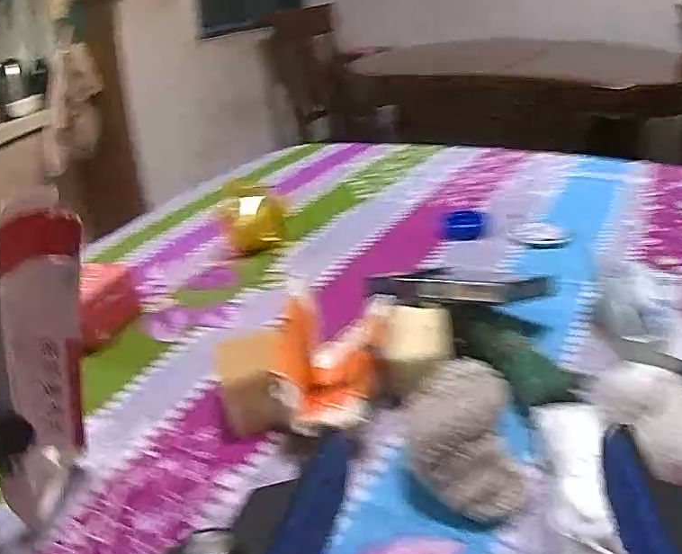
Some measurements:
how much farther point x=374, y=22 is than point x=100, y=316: 207.9 cm.
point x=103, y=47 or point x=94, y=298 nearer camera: Point x=94, y=298.
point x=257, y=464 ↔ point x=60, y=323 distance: 11.0 cm.
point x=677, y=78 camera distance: 112.1 cm.
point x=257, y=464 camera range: 24.7 cm.
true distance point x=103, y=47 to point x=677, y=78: 159.4 cm.
